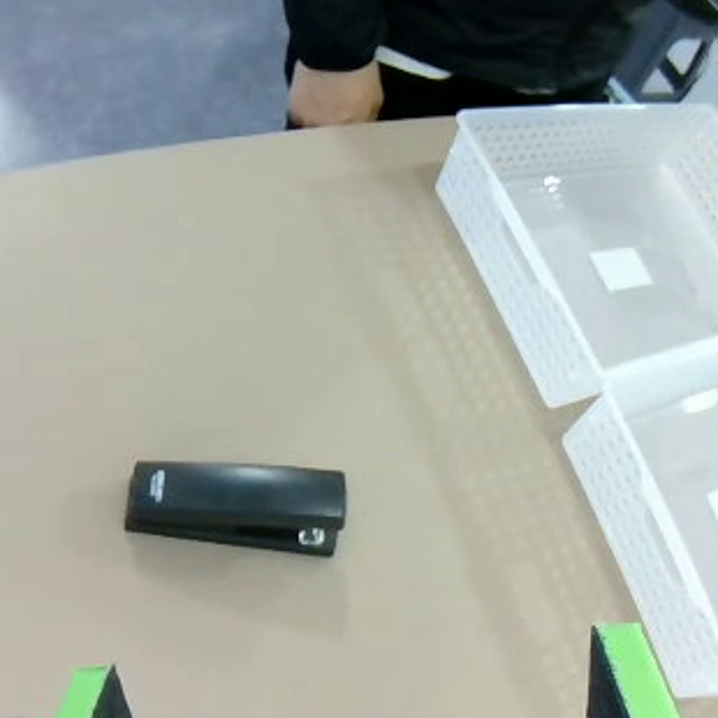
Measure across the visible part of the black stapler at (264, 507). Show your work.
True size ≈ 11.3 cm
Endpoints: (127, 496), (344, 514)
Apparent size = √((344 - 127)² + (514 - 496)²) = 218 px
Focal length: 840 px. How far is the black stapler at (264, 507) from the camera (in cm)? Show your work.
Distance from the camera = focal length × true size / apparent size = 840 × 11.3 / 218 = 43.5 cm
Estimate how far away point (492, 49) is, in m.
0.731
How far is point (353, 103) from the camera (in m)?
0.730
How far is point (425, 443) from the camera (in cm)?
52.5
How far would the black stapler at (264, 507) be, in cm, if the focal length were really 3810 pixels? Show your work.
Distance from the camera = focal length × true size / apparent size = 3810 × 11.3 / 218 = 197.5 cm
